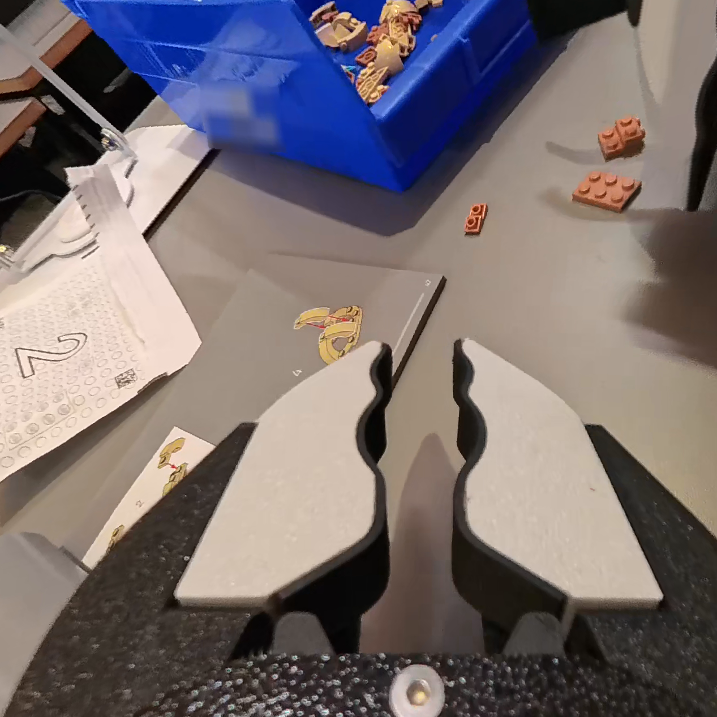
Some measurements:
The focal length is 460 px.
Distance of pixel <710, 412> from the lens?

Around 5 inches

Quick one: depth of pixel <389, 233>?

Around 10 inches

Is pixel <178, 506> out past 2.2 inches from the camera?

Yes

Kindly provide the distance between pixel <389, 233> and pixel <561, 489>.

Around 8 inches

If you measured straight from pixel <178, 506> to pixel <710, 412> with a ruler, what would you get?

Around 6 inches

